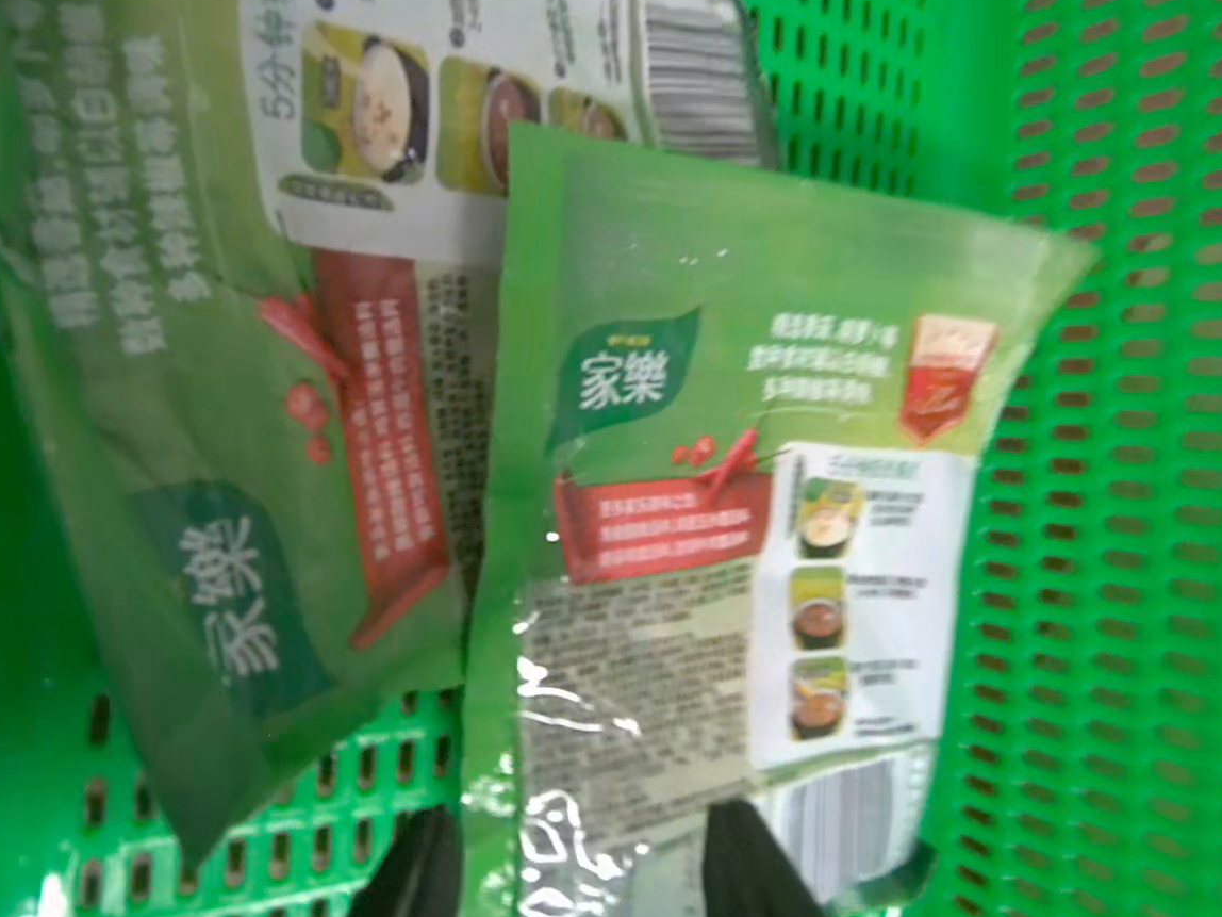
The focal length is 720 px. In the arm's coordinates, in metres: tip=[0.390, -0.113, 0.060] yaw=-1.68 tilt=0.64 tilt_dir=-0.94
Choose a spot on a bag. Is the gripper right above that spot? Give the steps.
Bag: at (769, 341)
Where the gripper would land: (523, 750)
Gap right in the picture ≈ 0.044 m
Gap up in the picture ≈ 0.061 m
Picture right, in the arm's axes = (cos(yaw), sin(yaw)) = (cos(-1.68), sin(-1.68)) = (-0.109, -0.994)
Picture up, in the arm's axes = (-sin(yaw), cos(yaw)) = (0.994, -0.109)
Move = gap right × picture right + gap up × picture up = 0.044 × (-0.109, -0.994) + 0.061 × (0.994, -0.109) = (0.056, -0.050) m
New position = tip + move = (0.390, -0.113) + (0.056, -0.050) = (0.446, -0.163) m
Distance to move = √(0.056² + (-0.050)²) = 0.075 m
Lined up (within 0.02 m)? 0.075 ≥ 0.02, so no
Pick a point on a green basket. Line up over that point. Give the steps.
Green basket: at (1202, 13)
Where the gripper would land: (523, 750)
Gap right in the picture ≈ 0.136 m
Gap up in the picture ≈ 0.124 m
Picture right, in the arm's axes = (cos(yaw), sin(yaw)) = (cos(-1.68), sin(-1.68)) = (-0.109, -0.994)
Picture up, in the arm's axes = (-sin(yaw), cos(yaw)) = (0.994, -0.109)
Move = gap right × picture right + gap up × picture up = 0.136 × (-0.109, -0.994) + 0.124 × (0.994, -0.109) = (0.108, -0.149) m
New position = tip + move = (0.390, -0.113) + (0.108, -0.149) = (0.498, -0.262) m
Distance to move = √(0.108² + (-0.149)²) = 0.184 m
Lined up already (within 0.02 m)? 0.184 ≥ 0.02, so no
